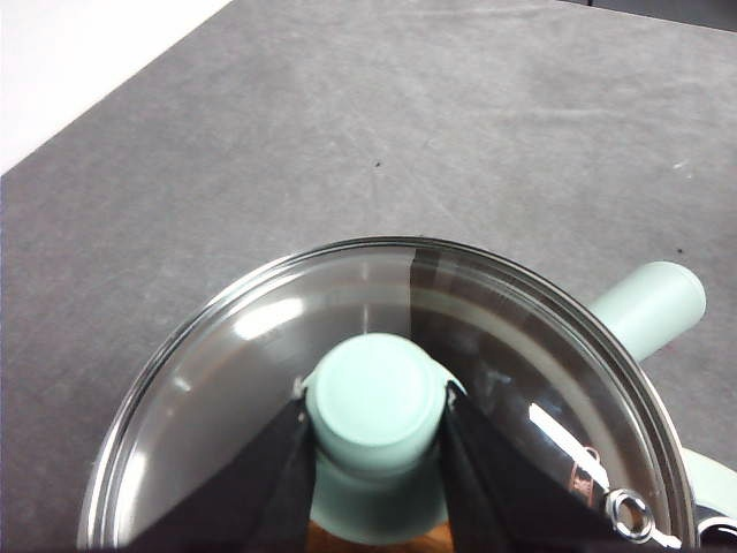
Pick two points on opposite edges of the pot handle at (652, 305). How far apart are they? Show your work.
Real size ≈ 3.1 cm
Edge pixels: (629, 274), (675, 336)
Size in pixels = √((675 - 629)² + (336 - 274)²) = 77 px
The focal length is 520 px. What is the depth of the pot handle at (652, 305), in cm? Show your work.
Distance from the camera = focal length · real size / size in pixels = 520 · 3.1 / 77 = 20.9 cm
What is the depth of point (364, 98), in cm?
51.9
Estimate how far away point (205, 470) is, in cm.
14.9
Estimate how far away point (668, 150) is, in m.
0.464
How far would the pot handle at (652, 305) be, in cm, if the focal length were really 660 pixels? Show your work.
Distance from the camera = focal length · real size / size in pixels = 660 · 3.1 / 77 = 26.6 cm
